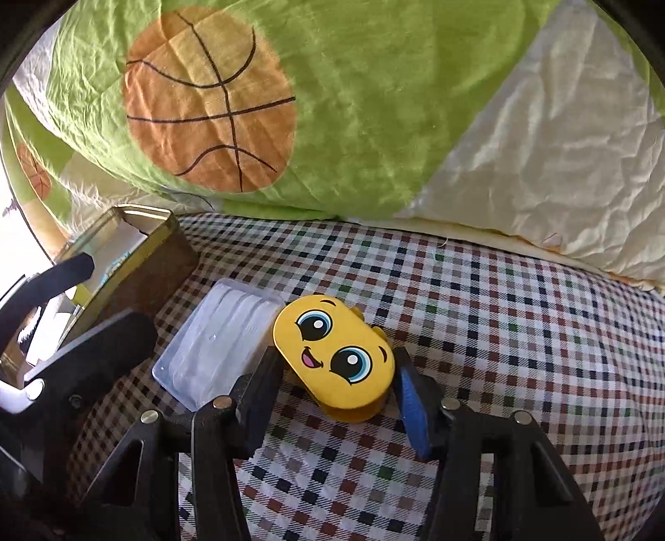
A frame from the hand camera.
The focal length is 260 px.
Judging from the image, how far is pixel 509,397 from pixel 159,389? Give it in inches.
8.1 inches.
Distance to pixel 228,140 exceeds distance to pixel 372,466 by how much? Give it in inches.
2.1 inches.
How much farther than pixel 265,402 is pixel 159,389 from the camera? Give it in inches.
1.6 inches.
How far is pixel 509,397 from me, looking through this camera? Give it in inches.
3.9 inches.
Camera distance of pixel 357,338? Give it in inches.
4.1 inches.
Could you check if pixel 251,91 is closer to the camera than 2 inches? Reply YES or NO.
NO.
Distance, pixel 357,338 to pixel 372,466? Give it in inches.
2.4 inches.
